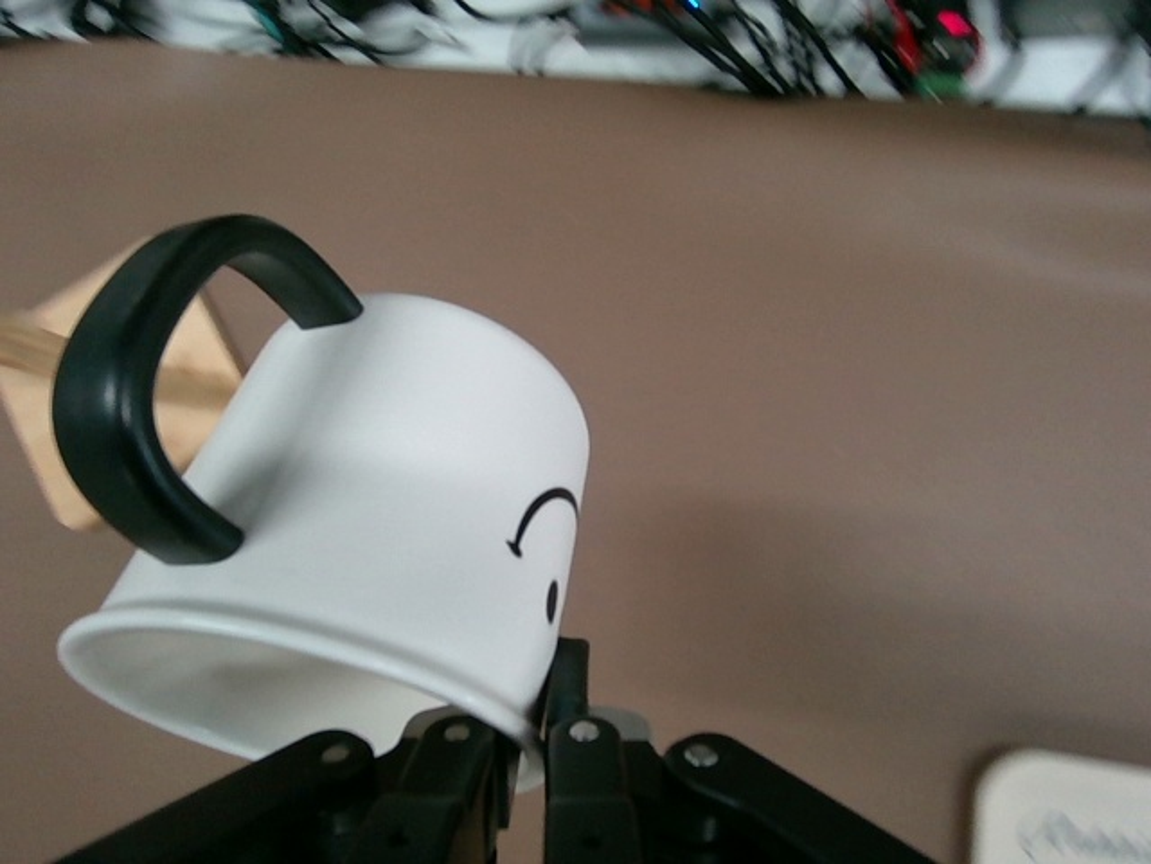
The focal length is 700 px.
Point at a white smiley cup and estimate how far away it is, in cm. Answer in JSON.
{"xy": [353, 562], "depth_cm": 12.1}
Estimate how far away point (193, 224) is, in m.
0.112
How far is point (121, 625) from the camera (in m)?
0.116
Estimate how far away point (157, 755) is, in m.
0.462
